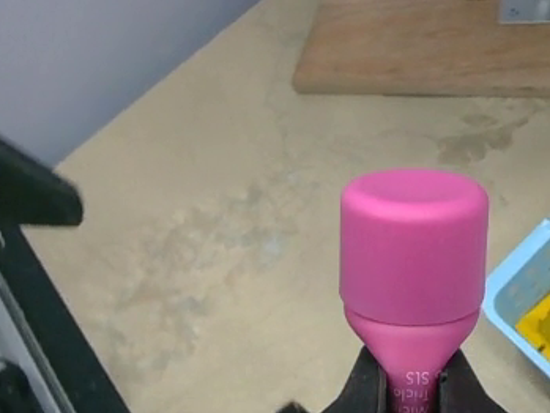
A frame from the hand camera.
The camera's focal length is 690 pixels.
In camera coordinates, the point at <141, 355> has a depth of fifty-four centimetres.
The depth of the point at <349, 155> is fifty-five centimetres.
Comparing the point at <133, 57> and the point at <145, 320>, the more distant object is the point at <133, 57>.
